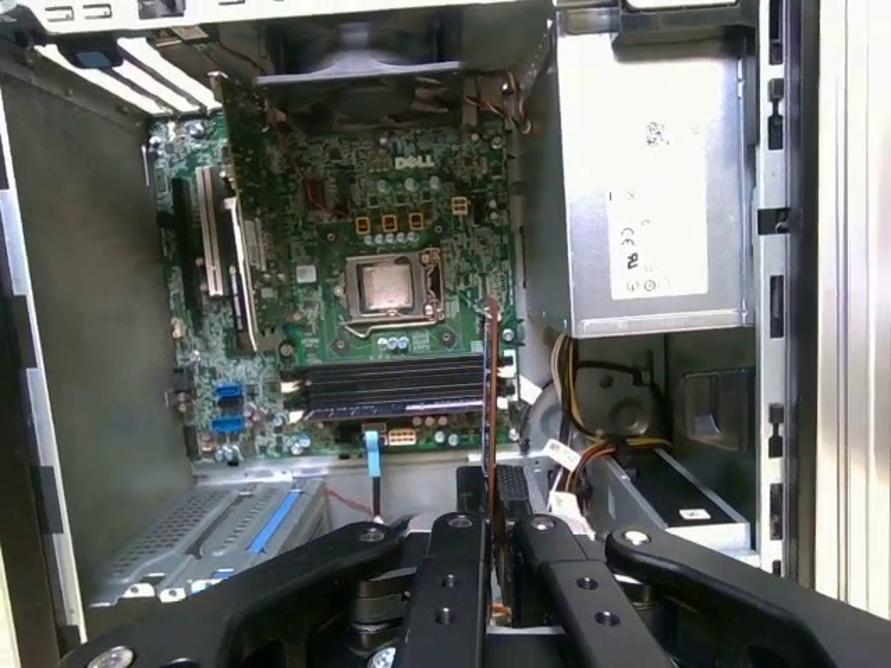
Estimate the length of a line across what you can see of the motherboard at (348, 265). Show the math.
Physical span ≈ 24.5 cm
Edges: (166, 278), (513, 254)
Span in pixels = √((513 − 166)² + (278 − 254)²) = 348 px
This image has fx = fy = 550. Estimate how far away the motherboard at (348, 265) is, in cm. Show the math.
Distance = focal length × physical span ÷ span in pixels = 550 × 24.5 ÷ 348 = 38.7 cm
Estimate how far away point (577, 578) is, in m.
0.092
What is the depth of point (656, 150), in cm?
23.5
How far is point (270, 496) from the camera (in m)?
0.384
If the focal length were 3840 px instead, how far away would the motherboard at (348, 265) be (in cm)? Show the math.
Distance = focal length × physical span ÷ span in pixels = 3840 × 24.5 ÷ 348 = 270.3 cm
